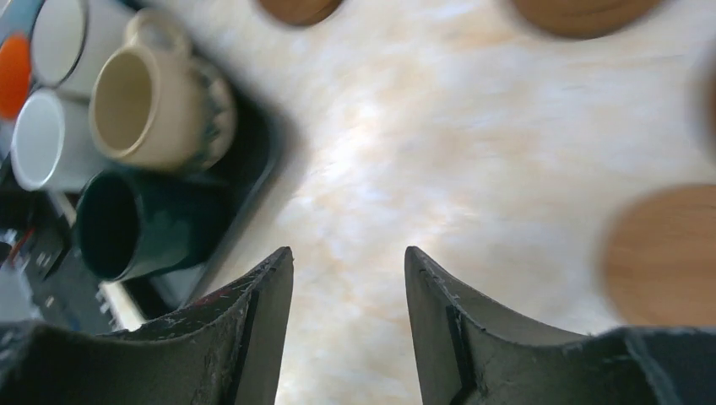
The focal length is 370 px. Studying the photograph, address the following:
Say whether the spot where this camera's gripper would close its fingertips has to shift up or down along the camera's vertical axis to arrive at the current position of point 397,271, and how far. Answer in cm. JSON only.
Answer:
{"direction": "down", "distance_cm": 2.7}

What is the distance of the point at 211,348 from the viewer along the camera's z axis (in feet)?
0.209

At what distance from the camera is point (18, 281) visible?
491 millimetres

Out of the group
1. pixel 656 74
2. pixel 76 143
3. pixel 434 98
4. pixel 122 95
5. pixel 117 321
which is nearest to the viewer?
pixel 656 74

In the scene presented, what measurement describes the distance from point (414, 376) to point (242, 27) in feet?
1.101

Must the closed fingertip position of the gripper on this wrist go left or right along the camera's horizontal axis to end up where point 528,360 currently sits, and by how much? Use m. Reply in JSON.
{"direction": "right", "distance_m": 0.025}

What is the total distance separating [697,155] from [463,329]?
207mm

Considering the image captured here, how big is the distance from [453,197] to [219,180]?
0.219 m

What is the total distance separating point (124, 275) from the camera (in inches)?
10.53

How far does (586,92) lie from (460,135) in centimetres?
7.7

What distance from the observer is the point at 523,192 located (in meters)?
0.230

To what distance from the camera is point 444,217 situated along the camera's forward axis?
25.1 cm

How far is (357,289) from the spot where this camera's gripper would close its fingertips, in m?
0.135

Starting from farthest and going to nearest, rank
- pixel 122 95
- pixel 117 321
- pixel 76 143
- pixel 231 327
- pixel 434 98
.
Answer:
pixel 117 321 > pixel 76 143 > pixel 122 95 > pixel 434 98 > pixel 231 327

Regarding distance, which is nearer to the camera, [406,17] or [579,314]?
[579,314]

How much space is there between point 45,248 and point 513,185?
22.01 inches

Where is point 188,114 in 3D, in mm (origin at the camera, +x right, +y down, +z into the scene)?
(-127, -68, 273)

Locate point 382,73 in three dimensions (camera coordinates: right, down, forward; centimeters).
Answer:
(1.8, -10.0, 27.6)

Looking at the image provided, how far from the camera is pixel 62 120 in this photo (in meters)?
0.315

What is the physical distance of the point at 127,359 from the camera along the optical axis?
0.144 ft

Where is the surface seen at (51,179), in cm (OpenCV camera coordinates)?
(-27.2, -2.3, 31.9)

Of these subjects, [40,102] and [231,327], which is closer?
[231,327]

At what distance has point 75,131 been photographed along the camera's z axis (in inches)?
12.46

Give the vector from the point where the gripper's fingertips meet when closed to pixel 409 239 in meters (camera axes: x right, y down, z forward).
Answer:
(0.040, 0.004, 0.112)

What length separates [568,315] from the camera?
0.215m

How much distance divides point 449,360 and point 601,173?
0.611ft
